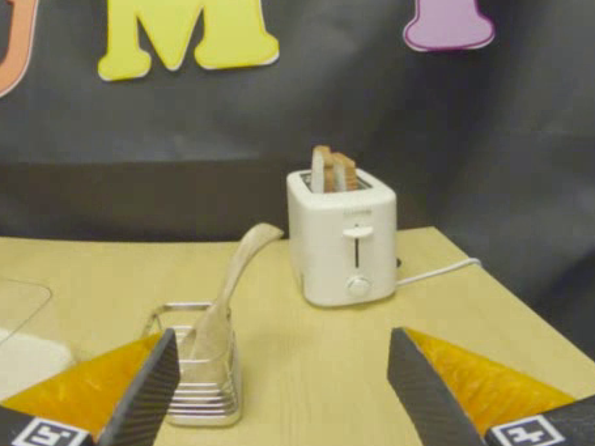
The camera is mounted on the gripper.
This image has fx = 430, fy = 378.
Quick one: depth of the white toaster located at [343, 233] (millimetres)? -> 517 mm.
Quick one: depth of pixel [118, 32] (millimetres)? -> 692 mm.
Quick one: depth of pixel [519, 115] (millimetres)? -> 652 mm.
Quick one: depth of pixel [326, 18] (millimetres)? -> 647 mm.
